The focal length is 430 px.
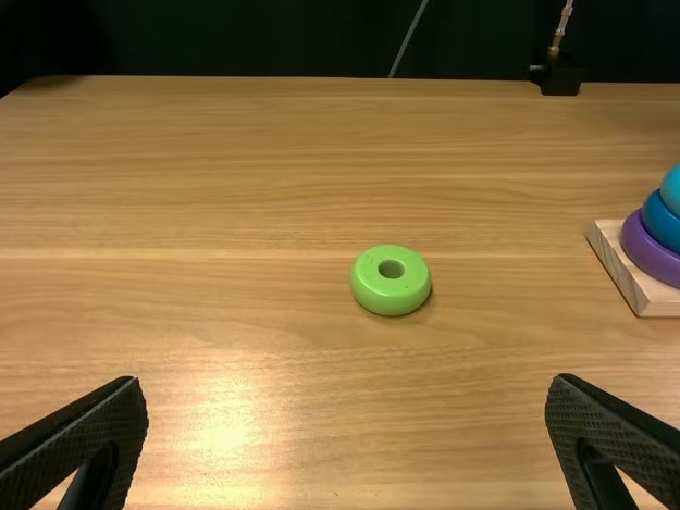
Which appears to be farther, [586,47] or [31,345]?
[586,47]

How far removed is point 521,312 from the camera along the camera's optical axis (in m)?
0.275

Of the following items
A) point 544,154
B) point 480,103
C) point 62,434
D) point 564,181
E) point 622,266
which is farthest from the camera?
point 480,103

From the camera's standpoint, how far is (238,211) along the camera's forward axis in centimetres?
35.2

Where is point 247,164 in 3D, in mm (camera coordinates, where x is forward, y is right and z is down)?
(406, -88, -86)

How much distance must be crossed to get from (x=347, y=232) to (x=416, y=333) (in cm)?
10.6

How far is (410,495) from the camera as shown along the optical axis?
0.194 m

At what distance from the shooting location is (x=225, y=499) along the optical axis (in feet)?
0.629

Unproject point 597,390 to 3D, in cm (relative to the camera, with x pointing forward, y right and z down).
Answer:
(7.4, 4.6, 2.4)

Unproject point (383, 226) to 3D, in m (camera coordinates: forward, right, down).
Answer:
(0.339, 0.035, -0.023)

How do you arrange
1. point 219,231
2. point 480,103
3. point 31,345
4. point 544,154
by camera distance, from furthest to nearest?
point 480,103 → point 544,154 → point 219,231 → point 31,345

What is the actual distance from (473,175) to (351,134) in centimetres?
13.7

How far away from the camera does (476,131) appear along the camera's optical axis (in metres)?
0.463

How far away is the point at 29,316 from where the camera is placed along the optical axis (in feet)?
0.878

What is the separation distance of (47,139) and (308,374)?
15.57 inches

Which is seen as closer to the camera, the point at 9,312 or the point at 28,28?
the point at 9,312

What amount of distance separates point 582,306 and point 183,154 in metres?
0.369

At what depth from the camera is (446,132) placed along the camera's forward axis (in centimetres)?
46.0

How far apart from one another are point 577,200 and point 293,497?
329 mm

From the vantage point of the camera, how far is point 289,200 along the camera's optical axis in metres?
0.364

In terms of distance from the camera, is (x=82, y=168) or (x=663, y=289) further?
(x=82, y=168)

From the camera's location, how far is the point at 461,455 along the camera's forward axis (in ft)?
0.680

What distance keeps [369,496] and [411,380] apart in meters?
0.066
